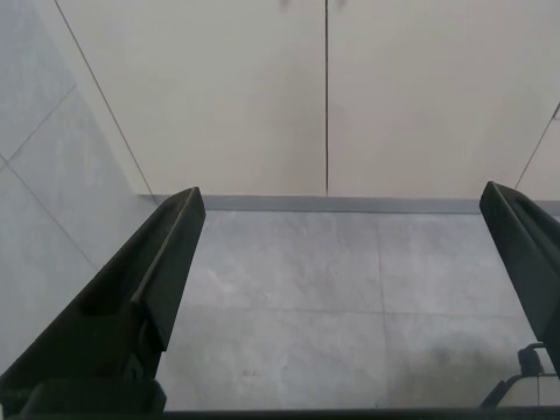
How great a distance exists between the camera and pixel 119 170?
87.4 centimetres

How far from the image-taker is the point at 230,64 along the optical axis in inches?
26.08

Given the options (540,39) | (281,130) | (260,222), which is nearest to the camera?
(540,39)

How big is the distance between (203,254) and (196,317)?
166 mm

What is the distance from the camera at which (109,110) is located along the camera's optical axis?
2.509ft

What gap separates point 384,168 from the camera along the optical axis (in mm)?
807

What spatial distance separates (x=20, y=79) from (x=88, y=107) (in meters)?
0.159

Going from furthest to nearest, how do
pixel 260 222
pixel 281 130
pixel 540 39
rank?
pixel 260 222
pixel 281 130
pixel 540 39

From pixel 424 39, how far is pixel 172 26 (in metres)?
0.404

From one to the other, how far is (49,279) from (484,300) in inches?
34.07

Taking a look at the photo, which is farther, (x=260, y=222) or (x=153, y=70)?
(x=260, y=222)

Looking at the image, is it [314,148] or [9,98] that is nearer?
[9,98]

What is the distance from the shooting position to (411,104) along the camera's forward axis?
0.679 metres

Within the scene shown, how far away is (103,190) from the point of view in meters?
0.813

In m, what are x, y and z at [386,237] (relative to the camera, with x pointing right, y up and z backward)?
(0.275, -0.070, -0.944)

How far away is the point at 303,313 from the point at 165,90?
0.533 m

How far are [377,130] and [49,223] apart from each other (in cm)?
60.7

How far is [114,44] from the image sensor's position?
2.161 feet

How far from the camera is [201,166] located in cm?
85.9

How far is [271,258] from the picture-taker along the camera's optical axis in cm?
93.9

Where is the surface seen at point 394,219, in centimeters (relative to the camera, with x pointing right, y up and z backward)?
(30.6, -2.6, -97.7)

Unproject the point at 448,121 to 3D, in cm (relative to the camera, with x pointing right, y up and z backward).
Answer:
(32.4, 16.9, -69.7)

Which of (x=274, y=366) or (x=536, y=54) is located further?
(x=274, y=366)
